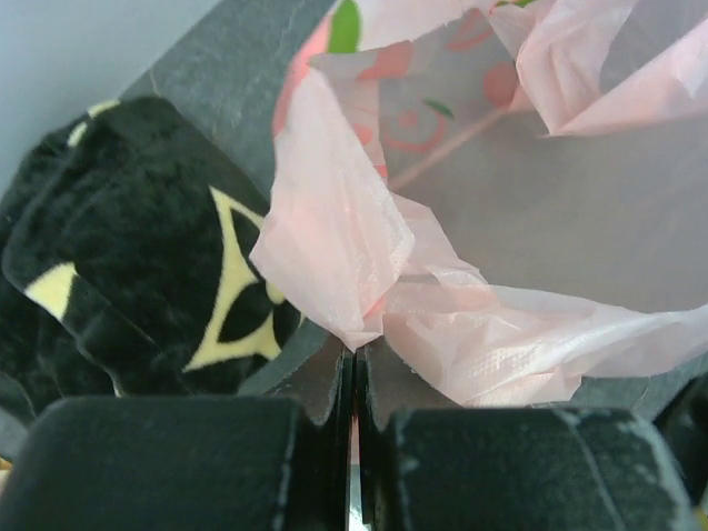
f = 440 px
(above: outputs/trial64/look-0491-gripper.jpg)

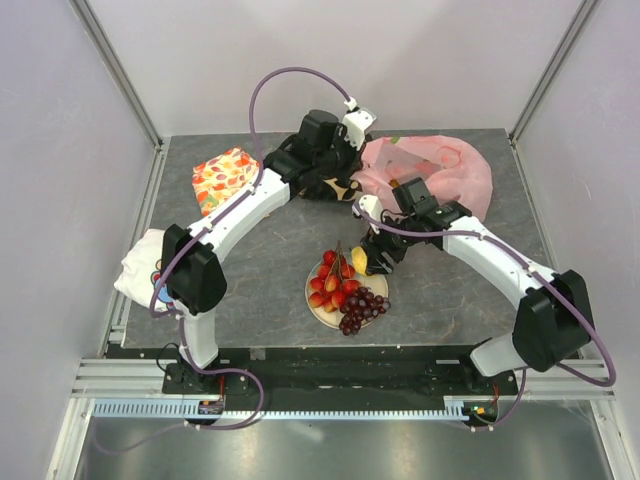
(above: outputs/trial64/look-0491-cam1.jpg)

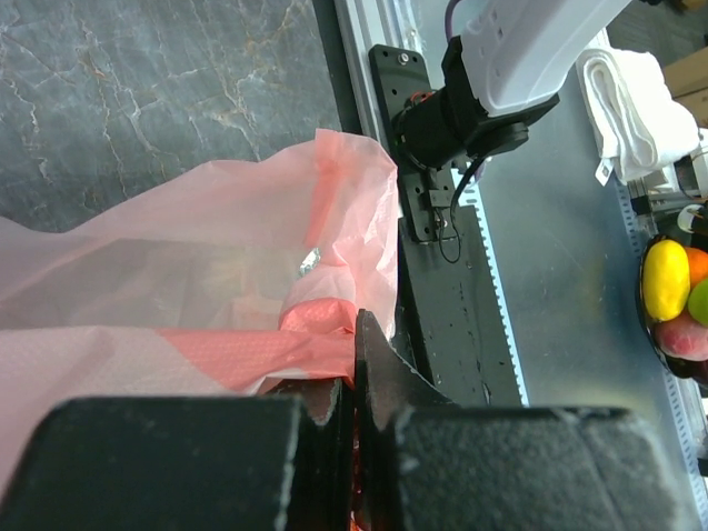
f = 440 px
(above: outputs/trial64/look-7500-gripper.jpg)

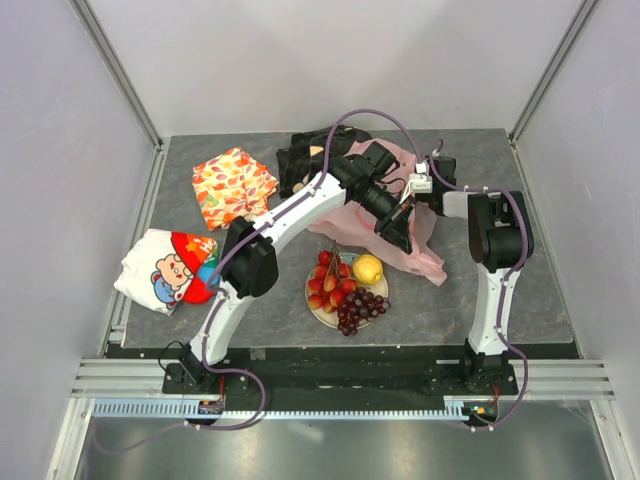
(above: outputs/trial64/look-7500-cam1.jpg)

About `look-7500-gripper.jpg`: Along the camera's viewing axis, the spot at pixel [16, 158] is 255 millimetres out.
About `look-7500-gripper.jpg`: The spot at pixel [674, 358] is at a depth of 617 millimetres.
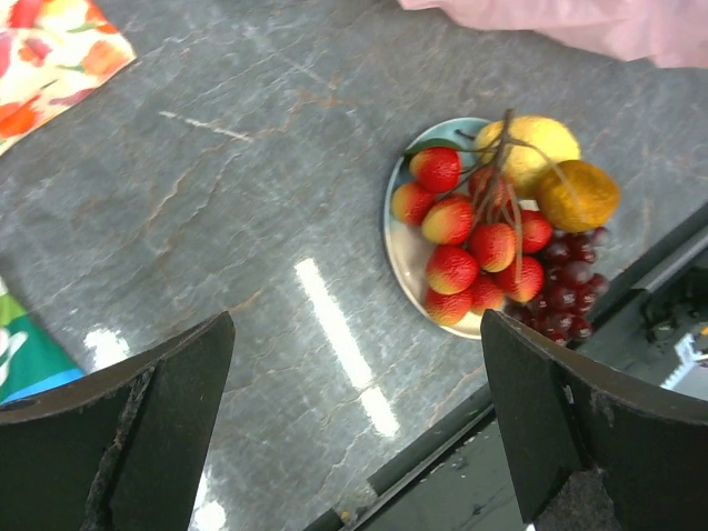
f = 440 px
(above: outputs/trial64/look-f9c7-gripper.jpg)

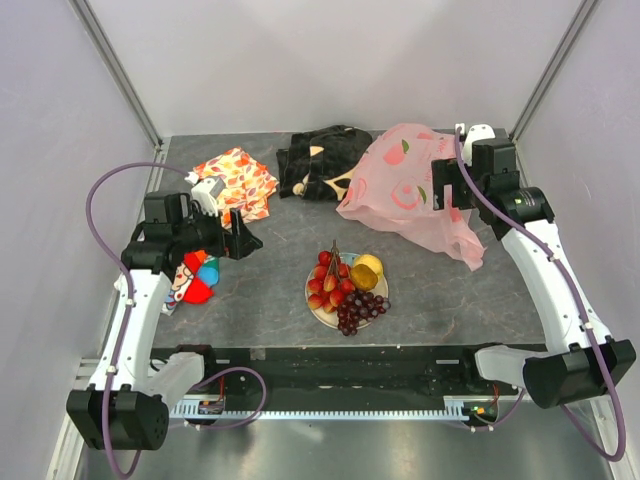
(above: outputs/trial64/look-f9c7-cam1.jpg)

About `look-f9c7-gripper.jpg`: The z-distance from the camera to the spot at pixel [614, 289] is 511 millimetres.
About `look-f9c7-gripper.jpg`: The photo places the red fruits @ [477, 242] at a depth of 338 millimetres.
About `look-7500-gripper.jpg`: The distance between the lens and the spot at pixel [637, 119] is 627 millimetres.
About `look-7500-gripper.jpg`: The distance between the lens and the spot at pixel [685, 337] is 583 millimetres.
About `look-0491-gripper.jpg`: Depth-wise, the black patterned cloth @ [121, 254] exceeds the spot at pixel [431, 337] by 181 millimetres.
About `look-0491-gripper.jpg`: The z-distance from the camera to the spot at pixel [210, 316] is 312 millimetres.
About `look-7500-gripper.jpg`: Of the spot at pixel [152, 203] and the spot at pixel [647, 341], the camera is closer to the spot at pixel [152, 203].
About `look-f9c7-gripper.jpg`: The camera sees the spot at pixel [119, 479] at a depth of 80 millimetres.
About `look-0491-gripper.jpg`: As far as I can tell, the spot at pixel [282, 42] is 454 millimetres from the camera.
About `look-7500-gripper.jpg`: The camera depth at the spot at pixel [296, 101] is 372 millimetres.
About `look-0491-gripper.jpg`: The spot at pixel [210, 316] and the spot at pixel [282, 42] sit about 305 millimetres from each other.
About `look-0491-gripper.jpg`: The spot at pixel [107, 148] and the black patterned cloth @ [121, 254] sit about 87 millimetres from each other.
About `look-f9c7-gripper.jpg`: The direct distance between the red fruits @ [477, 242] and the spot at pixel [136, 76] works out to 279 millimetres.
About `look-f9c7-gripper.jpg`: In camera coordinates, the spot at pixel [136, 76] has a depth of 311 millimetres.
